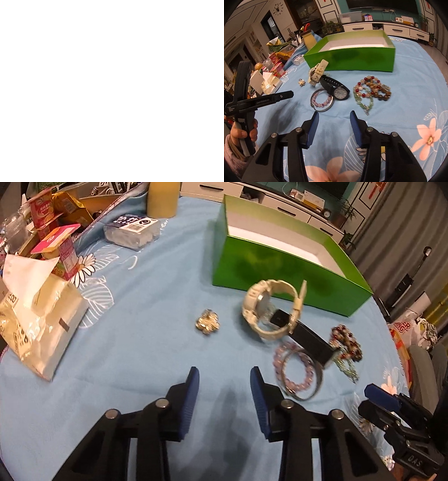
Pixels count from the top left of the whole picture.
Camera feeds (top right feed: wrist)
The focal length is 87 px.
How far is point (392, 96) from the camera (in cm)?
15.5
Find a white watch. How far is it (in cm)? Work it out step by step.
Pixel: (317, 74)
Opposite edges: (310, 84), (323, 59)
Apparent size = sqrt((323 - 310)**2 + (84 - 59)**2) = 28 px
Actual size ~ 7.3 cm
Distance from the camera = focal length * actual size / apparent size = 87 * 7.3 / 28 = 22.7 cm
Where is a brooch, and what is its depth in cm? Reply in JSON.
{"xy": [301, 82], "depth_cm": 26.7}
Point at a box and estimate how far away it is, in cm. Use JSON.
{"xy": [350, 60], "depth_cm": 21.9}
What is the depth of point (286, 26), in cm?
186.3
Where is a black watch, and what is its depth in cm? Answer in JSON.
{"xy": [340, 92], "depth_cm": 18.0}
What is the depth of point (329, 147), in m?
0.130
